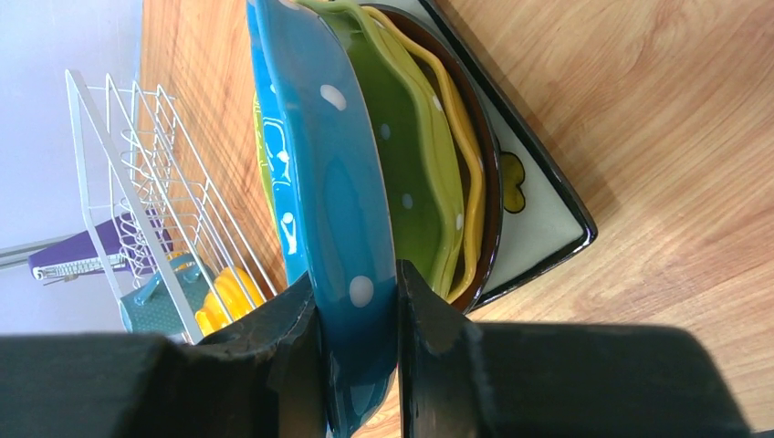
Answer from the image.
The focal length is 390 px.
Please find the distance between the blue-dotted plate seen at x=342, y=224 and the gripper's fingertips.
Approx. 5.3 cm
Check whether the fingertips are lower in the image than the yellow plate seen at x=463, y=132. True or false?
True
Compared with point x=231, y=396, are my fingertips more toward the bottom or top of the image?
Top
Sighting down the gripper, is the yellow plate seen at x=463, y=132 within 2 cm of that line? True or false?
False
